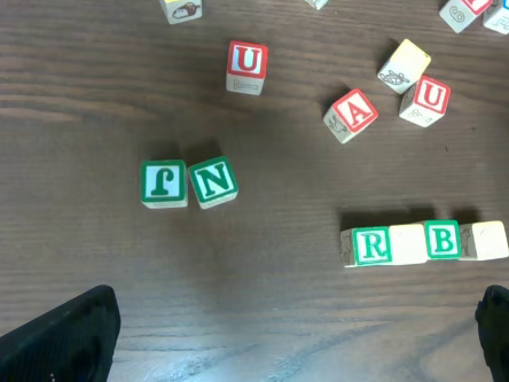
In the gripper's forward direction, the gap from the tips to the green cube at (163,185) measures 160 millimetres.
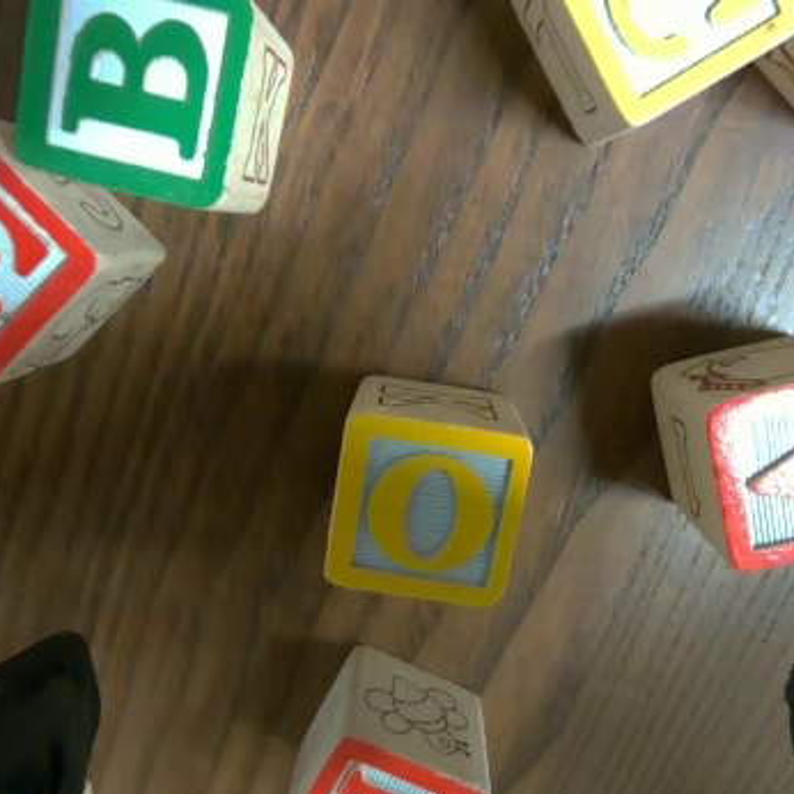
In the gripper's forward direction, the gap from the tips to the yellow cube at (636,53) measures 43 millimetres.
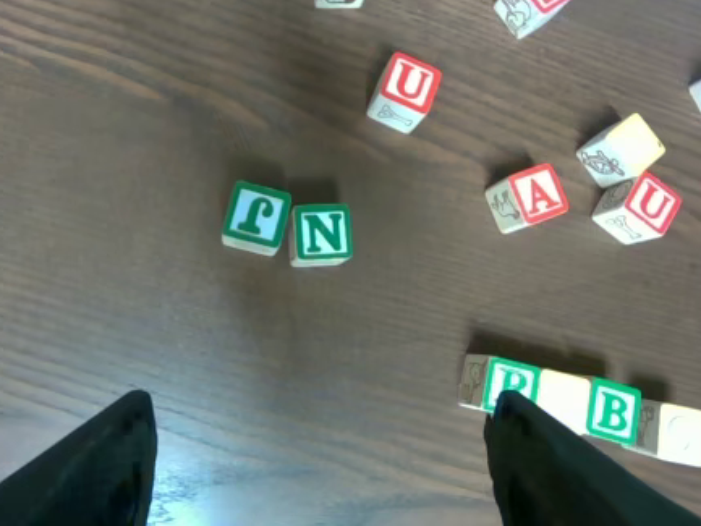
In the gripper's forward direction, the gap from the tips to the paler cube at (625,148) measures 232 millimetres.
